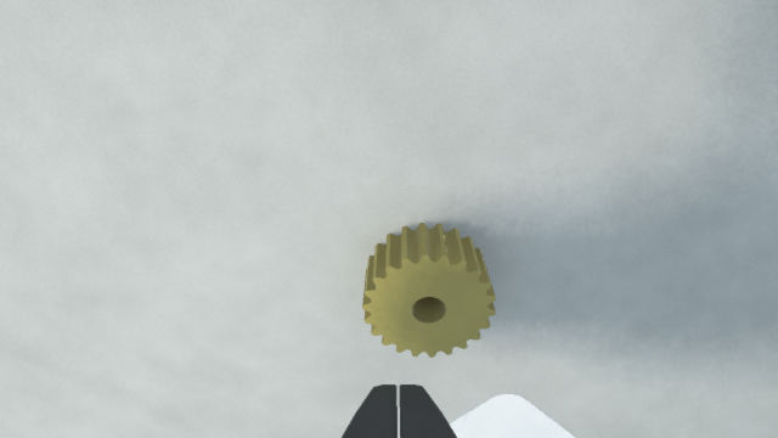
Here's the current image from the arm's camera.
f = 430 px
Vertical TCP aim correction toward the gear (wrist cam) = up
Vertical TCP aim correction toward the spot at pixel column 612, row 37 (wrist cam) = up
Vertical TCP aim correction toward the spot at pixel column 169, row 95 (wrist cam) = up
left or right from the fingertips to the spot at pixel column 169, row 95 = left
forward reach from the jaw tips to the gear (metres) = 0.028
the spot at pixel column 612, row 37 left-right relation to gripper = right
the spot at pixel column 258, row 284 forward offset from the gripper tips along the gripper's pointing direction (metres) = 0.050
